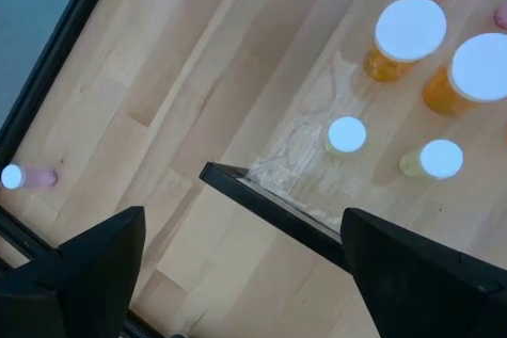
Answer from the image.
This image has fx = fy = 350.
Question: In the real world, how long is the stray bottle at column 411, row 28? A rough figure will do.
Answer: Roughly 3 inches.

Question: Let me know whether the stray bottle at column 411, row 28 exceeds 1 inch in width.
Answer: Yes.

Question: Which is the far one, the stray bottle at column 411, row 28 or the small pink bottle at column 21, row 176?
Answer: The small pink bottle.

